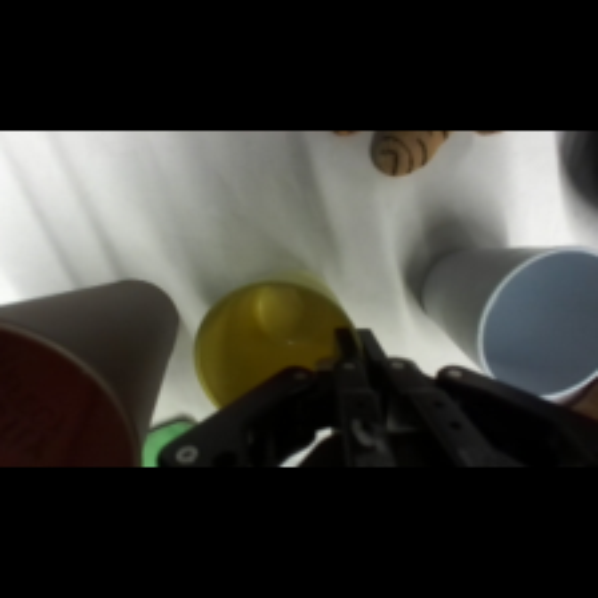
### Please report the distance between the lens and the large reddish-brown cup @ (73, 380). I need it in centimetres.
18.4 cm

### What's the distance to the black linkage @ (367, 415) from the camera position (centimetres)?
8.4 cm

### what is distance of the point at (393, 270) to the camera
I need it in centimetres.
22.4 cm

### The black linkage @ (367, 415) to the large reddish-brown cup @ (73, 380), how far (centimetres)?
17.8 cm

### How far from the camera would you say the point at (148, 303) is (centimetres)?
17.6 cm

### Work out whether the yellow cup @ (268, 340) or the point at (84, 335) is the more distant one.
the yellow cup @ (268, 340)

### Please identify which of the point at (241, 428) and the point at (206, 276) is nearest the camera.
the point at (241, 428)

